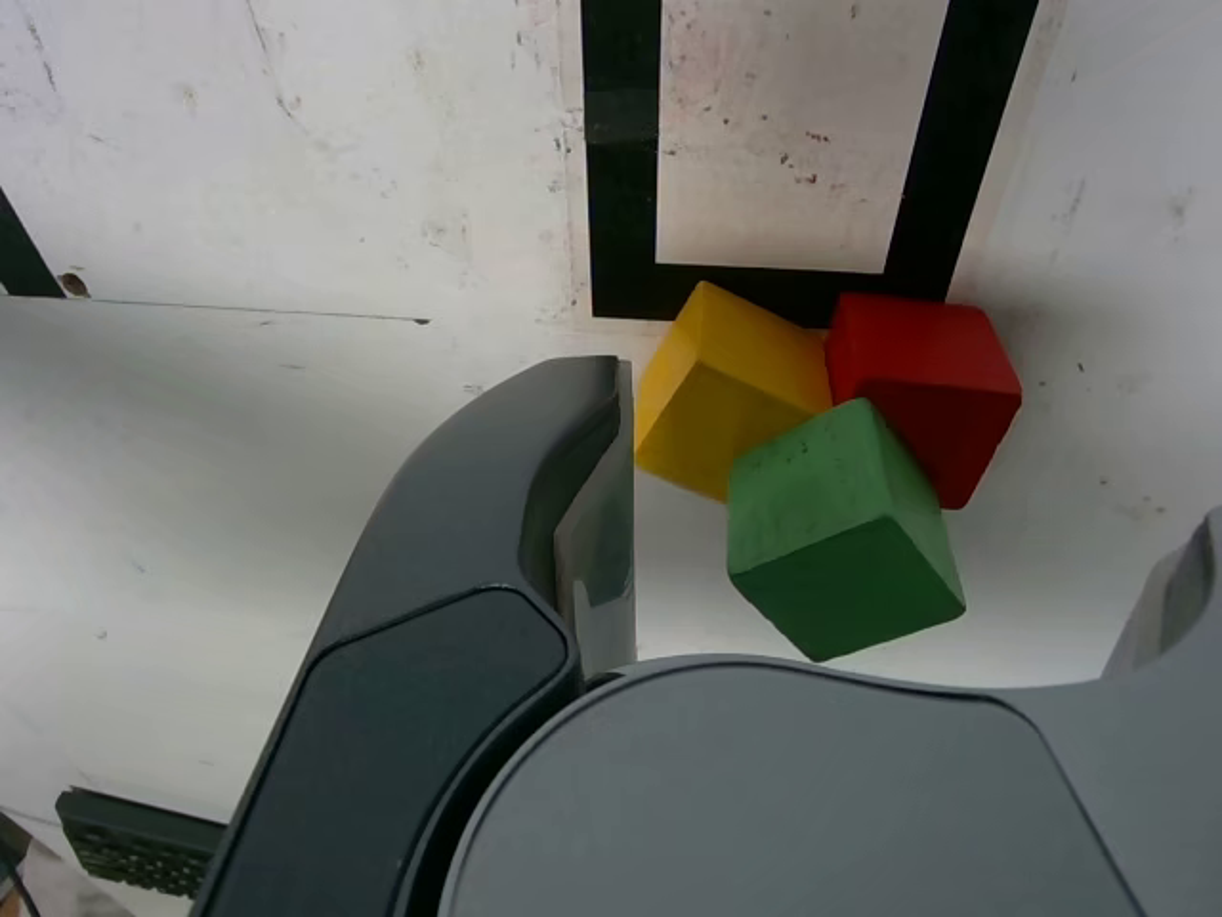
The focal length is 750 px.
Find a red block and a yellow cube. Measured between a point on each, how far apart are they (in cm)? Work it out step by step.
Red block: at (930, 363), depth ≈ 17.8 cm
Yellow cube: at (736, 373), depth ≈ 18.0 cm
Difference across the image ≈ 4.6 cm
Depth difference = 18.0 − 17.8 = 0.2 cm
Total distance = √(difference across the image² + depth difference²) = √(4.6² + 0.2²) = 4.6 cm
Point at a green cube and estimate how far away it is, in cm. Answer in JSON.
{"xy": [842, 554], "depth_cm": 15.9}
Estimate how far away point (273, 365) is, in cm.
24.6
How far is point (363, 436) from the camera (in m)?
0.263
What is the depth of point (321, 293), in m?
0.224
